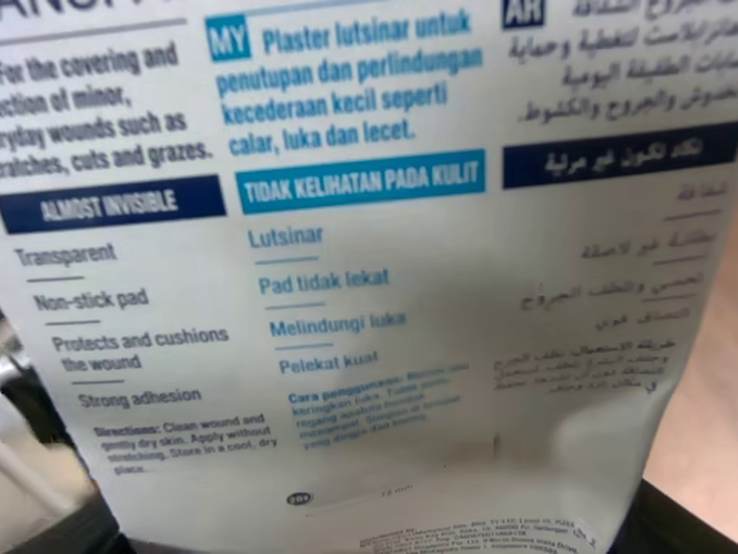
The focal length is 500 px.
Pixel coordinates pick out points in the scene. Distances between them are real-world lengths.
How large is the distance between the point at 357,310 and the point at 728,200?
3.8cm

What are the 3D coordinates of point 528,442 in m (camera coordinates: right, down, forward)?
(0.019, 0.020, 0.060)

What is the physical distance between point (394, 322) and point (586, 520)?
40 mm

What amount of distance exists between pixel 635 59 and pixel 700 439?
0.970 ft

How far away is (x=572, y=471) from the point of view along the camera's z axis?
0.203 ft

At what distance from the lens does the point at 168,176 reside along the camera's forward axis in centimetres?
4.6

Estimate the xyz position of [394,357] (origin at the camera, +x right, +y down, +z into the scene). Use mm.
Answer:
(3, 9, 55)

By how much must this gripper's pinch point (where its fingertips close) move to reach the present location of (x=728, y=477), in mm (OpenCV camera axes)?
(178, 67, 148)

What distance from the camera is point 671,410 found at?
28.7 centimetres

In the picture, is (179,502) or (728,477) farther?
(728,477)

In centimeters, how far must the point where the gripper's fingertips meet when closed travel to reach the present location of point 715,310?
33.6

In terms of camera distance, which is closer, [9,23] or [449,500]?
[9,23]

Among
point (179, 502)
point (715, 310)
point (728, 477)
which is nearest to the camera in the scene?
point (179, 502)

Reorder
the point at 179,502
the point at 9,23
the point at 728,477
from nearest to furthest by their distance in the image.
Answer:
the point at 9,23
the point at 179,502
the point at 728,477

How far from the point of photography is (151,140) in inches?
1.76

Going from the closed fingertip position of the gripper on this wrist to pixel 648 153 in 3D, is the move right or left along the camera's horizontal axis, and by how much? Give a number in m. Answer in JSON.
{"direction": "right", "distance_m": 0.022}

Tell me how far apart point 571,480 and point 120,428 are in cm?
5.5

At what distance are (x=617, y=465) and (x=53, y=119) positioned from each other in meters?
0.071

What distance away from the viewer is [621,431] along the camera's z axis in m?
0.059

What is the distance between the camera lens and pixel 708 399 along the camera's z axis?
282mm

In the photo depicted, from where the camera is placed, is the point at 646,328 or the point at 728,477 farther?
the point at 728,477

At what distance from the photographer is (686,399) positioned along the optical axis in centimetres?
28.8

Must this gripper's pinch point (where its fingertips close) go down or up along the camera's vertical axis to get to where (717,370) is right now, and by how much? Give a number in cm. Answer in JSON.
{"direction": "down", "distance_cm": 2.3}

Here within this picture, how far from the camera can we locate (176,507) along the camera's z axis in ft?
0.204

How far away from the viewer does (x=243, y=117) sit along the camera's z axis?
0.044 m

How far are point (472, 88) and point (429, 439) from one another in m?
0.040

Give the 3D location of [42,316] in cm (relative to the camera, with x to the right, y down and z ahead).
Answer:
(-3.3, 0.4, 5.1)
